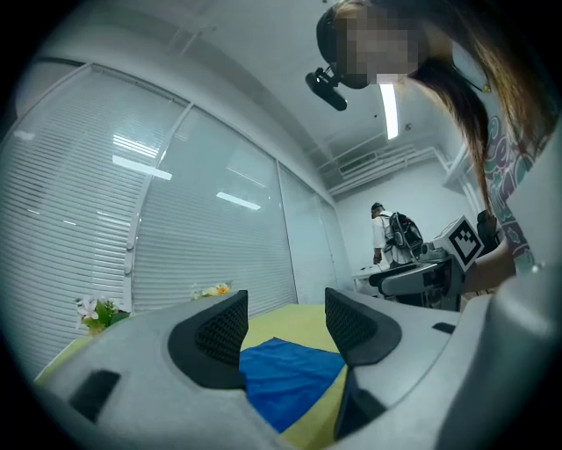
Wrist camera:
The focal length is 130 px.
In terms of depth, which comes first from the camera: the surface at x=324, y=108 or the surface at x=378, y=193? Answer: the surface at x=324, y=108
Which one is more distant from the lens: the surface at x=291, y=332 or the surface at x=364, y=153? Answer: the surface at x=364, y=153
Depth reading at the surface at x=374, y=166 (m)? Answer: 2.37 m
